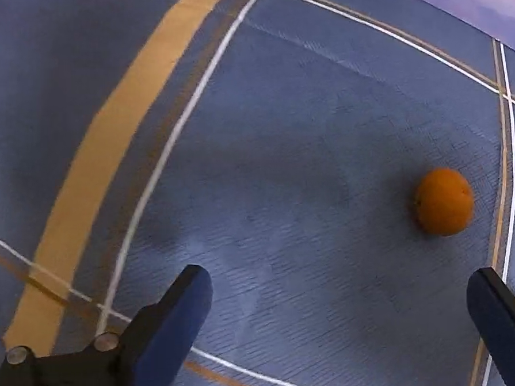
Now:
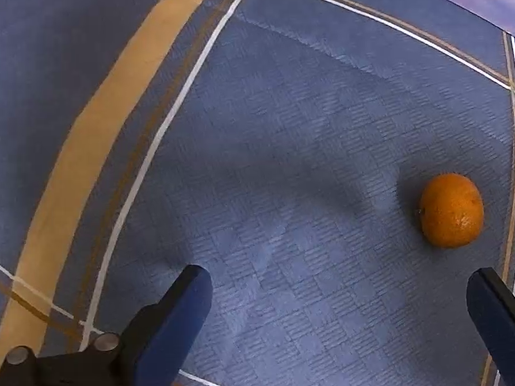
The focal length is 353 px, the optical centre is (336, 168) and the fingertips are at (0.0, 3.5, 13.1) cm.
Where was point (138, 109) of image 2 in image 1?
[154, 107]
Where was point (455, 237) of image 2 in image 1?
[447, 226]
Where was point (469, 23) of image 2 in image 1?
[460, 31]
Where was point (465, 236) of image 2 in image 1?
[457, 225]
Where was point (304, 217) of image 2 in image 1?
[311, 207]
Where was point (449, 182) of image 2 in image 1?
[442, 176]
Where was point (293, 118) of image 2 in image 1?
[299, 117]
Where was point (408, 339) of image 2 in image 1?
[407, 320]
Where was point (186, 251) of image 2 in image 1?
[203, 236]
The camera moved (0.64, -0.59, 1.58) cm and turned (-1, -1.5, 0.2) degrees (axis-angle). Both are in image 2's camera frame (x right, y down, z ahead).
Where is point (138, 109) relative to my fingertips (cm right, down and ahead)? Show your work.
Same point in image 1: (154, 107)
Lens distortion: too large to triangulate
Depth by eye ≈ 14.9 cm
Right of the camera ≈ -9.5 cm
Down from the camera ≈ -2.9 cm
From the fingertips = (right, down, depth) - fingertips = (-9.5, -2.9, 14.9) - (0.0, 3.5, 13.1) = (-9.5, -6.4, 1.8) cm
Is that point where the fingertips would close? no
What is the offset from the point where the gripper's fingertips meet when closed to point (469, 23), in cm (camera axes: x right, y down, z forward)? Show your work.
Same point in image 1: (460, 31)
Lens distortion: too large to triangulate
Depth by eye ≈ 24.6 cm
Right of the camera ≈ 10.4 cm
Down from the camera ≈ -11.4 cm
From the fingertips = (right, down, depth) - fingertips = (10.4, -11.4, 24.6) - (0.0, 3.5, 13.1) = (10.4, -14.9, 11.5) cm
Is that point where the fingertips would close? no
